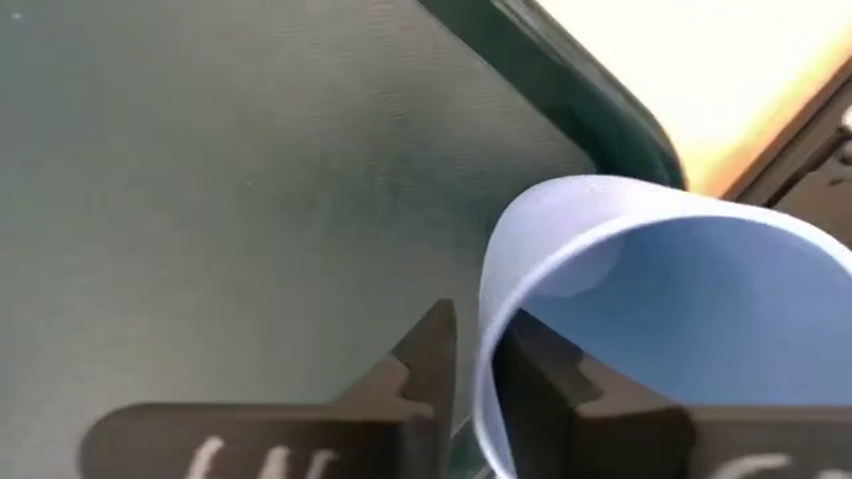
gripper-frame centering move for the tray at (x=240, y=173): 83 mm to the left, 21 mm up
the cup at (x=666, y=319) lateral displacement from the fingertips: 68 mm to the right
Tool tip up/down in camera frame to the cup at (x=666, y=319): Down
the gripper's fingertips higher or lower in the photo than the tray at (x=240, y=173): Lower
